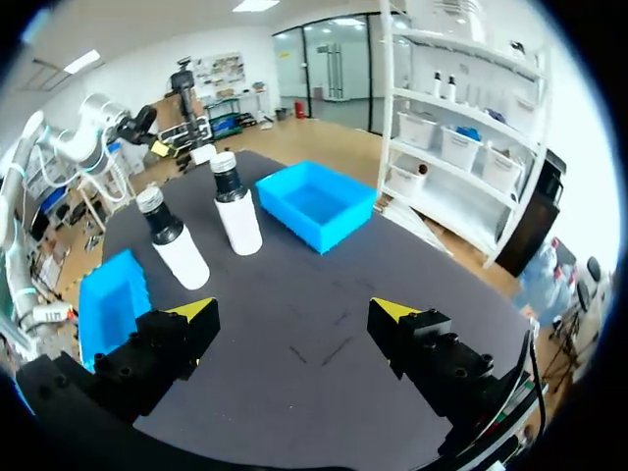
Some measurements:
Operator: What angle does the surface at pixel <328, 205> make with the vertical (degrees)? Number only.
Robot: 87
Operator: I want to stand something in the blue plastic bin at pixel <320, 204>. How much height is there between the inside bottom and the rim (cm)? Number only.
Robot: 6.9
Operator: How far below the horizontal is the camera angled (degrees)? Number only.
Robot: 44
